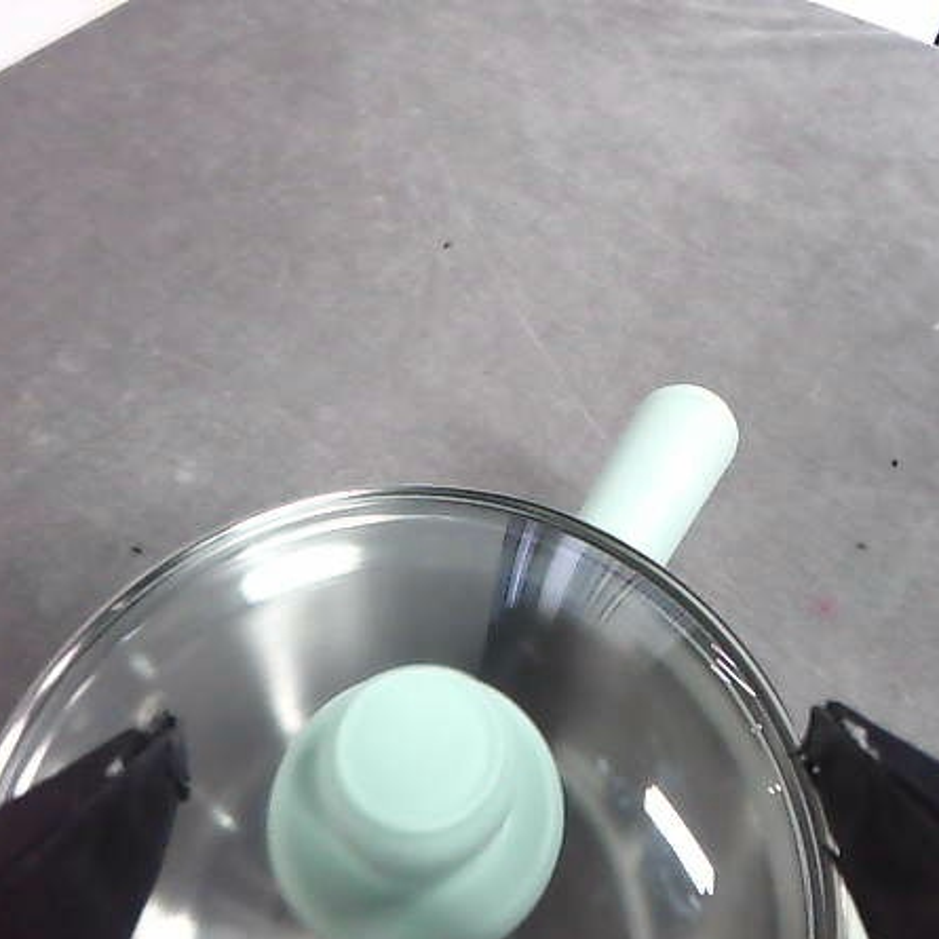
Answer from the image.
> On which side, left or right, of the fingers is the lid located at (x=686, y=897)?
right
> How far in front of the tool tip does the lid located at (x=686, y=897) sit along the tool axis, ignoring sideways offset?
1.5 in
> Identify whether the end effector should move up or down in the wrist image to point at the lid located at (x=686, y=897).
down
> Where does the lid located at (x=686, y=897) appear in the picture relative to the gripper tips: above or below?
below
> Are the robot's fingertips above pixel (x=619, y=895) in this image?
yes
